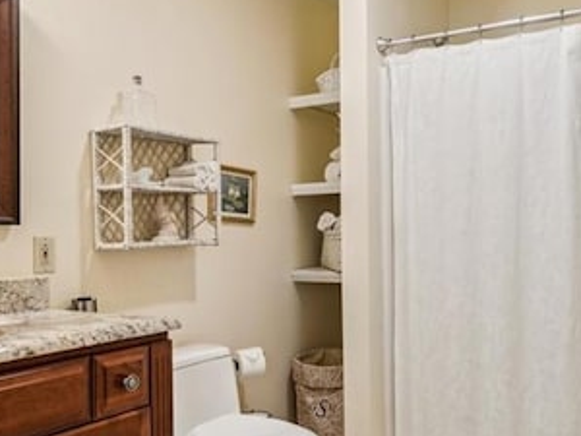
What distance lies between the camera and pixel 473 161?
228cm

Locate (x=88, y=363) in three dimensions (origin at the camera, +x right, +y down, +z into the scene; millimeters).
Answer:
(-443, 324, 1442)

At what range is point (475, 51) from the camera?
2292 millimetres

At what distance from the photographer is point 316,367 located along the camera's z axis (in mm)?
2758

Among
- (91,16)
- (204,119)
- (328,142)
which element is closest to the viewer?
(91,16)

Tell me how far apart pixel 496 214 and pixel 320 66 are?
138cm

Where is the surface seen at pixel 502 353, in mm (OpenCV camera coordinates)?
(776, 494, 2196)

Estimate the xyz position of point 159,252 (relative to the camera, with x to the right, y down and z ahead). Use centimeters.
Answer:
(-46, 13, 231)

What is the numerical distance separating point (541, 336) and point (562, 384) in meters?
0.18

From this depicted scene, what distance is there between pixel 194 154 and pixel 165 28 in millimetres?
471

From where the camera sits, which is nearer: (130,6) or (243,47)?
(130,6)

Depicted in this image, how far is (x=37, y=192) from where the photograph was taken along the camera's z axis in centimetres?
195

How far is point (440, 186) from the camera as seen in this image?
2350mm

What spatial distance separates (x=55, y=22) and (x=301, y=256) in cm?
150

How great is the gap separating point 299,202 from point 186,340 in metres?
0.94

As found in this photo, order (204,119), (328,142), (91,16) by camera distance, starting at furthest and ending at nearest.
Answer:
1. (328,142)
2. (204,119)
3. (91,16)

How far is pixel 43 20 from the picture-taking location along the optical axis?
6.48 feet

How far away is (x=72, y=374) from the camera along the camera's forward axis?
1406mm

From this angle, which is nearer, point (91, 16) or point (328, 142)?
point (91, 16)

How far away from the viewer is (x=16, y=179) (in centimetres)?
185

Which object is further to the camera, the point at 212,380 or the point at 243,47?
the point at 243,47

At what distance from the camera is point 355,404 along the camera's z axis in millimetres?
2442

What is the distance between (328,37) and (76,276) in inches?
74.6
